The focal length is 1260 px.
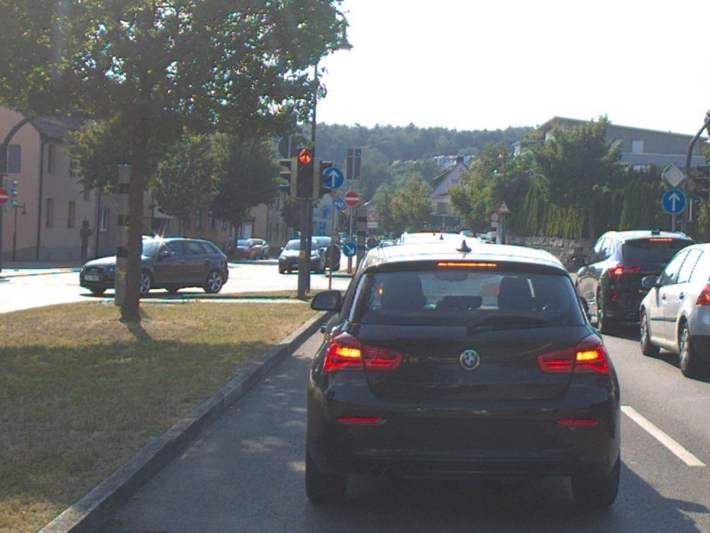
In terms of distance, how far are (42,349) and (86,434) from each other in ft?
22.0

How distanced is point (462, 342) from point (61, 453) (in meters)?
2.90

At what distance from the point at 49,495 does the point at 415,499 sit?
1.97 meters

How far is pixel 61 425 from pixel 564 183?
55450 millimetres

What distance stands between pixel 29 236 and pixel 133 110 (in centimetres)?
4756

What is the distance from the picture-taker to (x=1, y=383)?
11.6 meters

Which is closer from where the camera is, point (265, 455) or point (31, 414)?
point (265, 455)

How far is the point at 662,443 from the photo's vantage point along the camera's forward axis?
9.21 metres

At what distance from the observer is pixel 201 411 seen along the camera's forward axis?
1010 cm

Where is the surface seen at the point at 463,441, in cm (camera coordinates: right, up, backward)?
(56, -85, -644)

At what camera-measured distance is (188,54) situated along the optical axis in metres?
16.5

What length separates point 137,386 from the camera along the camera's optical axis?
450 inches

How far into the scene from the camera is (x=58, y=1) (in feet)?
26.1

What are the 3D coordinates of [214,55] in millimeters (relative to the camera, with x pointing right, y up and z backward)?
(-1884, 2703, -17000)

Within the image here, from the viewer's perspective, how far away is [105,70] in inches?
732

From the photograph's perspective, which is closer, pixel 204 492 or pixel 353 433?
pixel 353 433

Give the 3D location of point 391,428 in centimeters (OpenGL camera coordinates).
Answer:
(19, -79, -644)

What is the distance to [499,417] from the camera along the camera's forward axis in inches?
253

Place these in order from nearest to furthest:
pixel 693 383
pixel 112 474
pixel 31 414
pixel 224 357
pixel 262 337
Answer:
1. pixel 112 474
2. pixel 31 414
3. pixel 693 383
4. pixel 224 357
5. pixel 262 337

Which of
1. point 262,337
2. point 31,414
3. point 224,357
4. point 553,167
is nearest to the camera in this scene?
point 31,414

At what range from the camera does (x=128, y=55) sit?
1659 centimetres

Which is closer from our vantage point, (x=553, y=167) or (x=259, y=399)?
(x=259, y=399)

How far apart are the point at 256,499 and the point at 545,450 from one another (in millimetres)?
1781
